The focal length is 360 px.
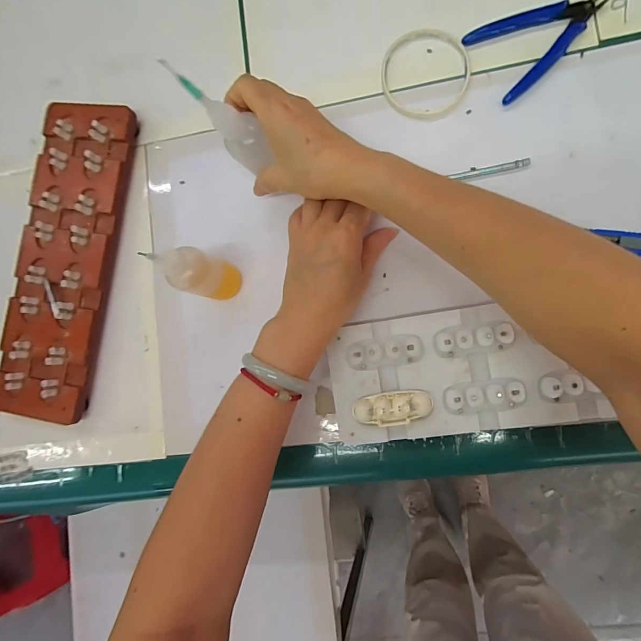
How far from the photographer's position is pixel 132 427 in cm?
37.2

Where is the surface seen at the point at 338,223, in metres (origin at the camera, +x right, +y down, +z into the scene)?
(0.016, -0.075, 0.276)

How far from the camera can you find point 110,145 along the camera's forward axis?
1.271 ft

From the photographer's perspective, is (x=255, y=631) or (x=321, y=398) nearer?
(x=321, y=398)

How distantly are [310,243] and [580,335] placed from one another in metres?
0.189

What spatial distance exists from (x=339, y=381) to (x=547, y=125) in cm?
28.7

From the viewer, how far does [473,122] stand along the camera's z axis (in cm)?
31.4

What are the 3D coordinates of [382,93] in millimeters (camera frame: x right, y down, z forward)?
(60, -213, 332)

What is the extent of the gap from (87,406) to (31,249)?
0.168m

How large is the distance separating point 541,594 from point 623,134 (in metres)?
0.781

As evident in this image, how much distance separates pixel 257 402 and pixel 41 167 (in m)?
0.346

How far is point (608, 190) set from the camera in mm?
281

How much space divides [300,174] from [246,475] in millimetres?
217

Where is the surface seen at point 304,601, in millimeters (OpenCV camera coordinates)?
(-23, 475, 625)

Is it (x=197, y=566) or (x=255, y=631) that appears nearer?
(x=197, y=566)

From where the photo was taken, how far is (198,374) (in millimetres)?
373

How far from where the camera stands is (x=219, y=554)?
0.238 meters

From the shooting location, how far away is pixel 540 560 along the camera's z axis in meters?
1.001

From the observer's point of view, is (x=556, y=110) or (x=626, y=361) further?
(x=556, y=110)

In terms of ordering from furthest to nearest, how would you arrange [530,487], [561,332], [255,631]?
1. [530,487]
2. [255,631]
3. [561,332]

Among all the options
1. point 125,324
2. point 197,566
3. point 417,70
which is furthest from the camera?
point 125,324

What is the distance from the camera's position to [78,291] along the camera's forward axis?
1.262ft

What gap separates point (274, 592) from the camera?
644 mm
